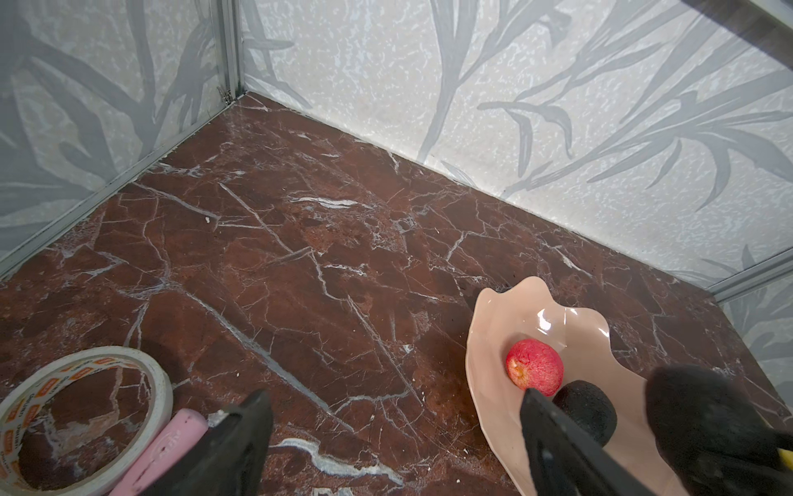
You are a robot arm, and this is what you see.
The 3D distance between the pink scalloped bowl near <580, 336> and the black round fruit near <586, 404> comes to 101 millimeters.
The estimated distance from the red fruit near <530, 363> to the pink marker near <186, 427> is 324 millimeters.
